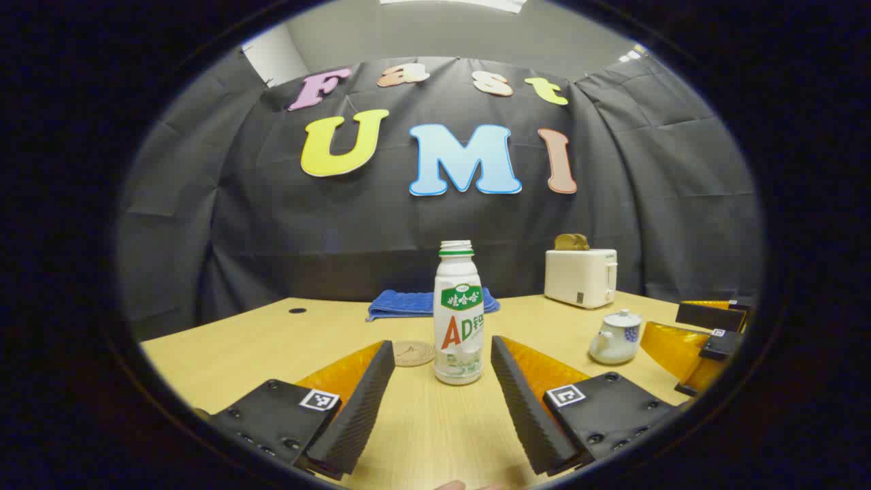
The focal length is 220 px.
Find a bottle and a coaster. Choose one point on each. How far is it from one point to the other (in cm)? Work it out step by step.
Bottle: pixel (458, 293), depth ≈ 23.4 cm
Coaster: pixel (412, 352), depth ≈ 35.4 cm
Difference in the image plane ≈ 17.3 cm
Depth difference = 35.4 − 23.4 = 12.0 cm
Straight-line distance = √(difference in the image plane² + depth difference²) = √(17.3² + 12.0²) = 21.1 cm
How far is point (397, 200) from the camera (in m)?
0.713
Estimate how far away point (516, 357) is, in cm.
11.4
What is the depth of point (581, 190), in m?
0.737
